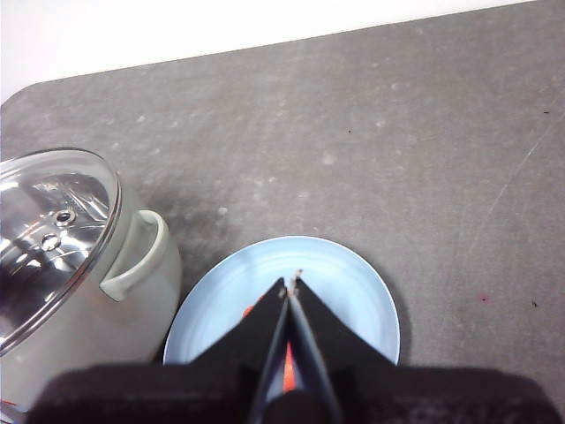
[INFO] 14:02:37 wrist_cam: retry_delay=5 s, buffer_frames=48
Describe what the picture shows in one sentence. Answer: A dark gripper reaches over a light blue plate holding something orange-red, next to a pale pot with a clear lid on a grey surface.
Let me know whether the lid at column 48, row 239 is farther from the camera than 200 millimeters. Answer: Yes
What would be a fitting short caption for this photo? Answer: Gripper above a tabletop
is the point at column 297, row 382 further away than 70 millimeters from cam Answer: Yes
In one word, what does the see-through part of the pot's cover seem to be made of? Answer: Glass
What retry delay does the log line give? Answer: 5 s
